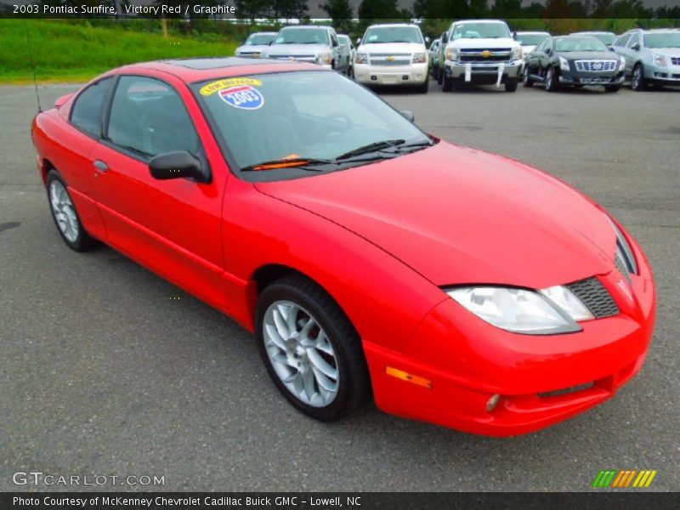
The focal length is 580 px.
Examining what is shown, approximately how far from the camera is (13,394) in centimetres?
286

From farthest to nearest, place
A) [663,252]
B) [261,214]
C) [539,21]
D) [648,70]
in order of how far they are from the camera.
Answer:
[539,21]
[648,70]
[663,252]
[261,214]

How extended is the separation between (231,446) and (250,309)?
2.17 feet

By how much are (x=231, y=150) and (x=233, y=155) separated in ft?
0.10

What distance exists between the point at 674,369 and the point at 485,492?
1.35 metres

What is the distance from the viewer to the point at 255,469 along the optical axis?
2350mm

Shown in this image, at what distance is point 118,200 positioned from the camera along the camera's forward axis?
11.9 ft

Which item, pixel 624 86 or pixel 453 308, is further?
pixel 624 86

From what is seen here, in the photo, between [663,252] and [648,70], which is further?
[648,70]

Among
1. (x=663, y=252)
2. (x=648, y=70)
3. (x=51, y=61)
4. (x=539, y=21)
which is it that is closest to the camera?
(x=663, y=252)

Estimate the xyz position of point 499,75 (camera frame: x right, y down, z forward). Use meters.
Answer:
(4.01, -4.52, 14.65)

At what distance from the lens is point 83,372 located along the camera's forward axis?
119 inches

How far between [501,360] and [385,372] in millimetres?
453

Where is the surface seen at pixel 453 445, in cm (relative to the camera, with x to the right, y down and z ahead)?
(48, 81, 246)

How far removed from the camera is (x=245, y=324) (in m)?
2.93

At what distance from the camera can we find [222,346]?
326cm

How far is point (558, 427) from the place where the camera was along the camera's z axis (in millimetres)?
2543

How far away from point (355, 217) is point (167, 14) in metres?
39.3

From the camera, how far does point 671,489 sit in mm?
2193

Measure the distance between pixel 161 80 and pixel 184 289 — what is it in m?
1.26

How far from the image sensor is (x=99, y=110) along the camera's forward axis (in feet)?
13.3

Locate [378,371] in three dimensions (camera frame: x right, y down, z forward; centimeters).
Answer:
(15, 45, 225)

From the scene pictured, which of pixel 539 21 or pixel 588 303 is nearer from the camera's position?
pixel 588 303
